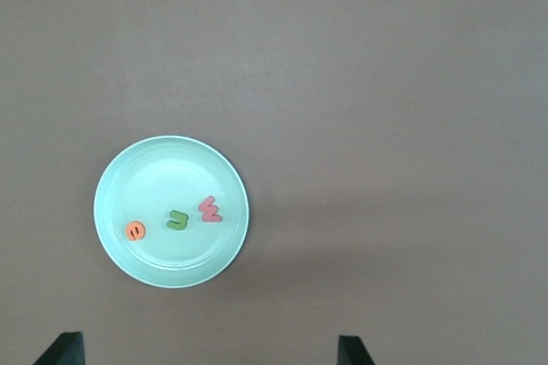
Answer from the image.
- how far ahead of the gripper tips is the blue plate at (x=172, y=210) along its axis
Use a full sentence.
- In the gripper's forward direction, the gap from the tips to the blue plate at (x=172, y=210) measures 40.8 centimeters.
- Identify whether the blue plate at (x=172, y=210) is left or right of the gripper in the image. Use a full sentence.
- To bring the tool in line with the blue plate at (x=172, y=210), nudge it left.
